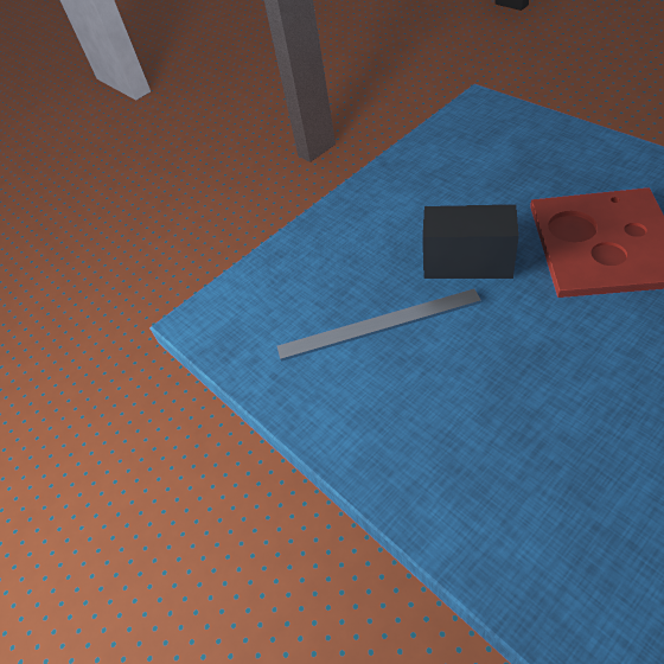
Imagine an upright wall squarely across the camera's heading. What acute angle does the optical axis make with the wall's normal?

50 deg

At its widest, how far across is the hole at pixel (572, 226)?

47 mm

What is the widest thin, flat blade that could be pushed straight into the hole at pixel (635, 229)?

20 mm

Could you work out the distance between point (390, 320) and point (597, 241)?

217 mm

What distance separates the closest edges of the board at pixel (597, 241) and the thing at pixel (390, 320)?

70 mm

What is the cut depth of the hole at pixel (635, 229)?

4 mm

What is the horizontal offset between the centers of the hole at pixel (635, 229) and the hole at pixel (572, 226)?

57 mm

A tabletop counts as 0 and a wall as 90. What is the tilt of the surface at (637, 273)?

0 deg

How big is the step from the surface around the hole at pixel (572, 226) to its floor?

7 mm

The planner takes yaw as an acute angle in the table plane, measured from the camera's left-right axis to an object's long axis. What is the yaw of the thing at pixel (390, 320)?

14 deg

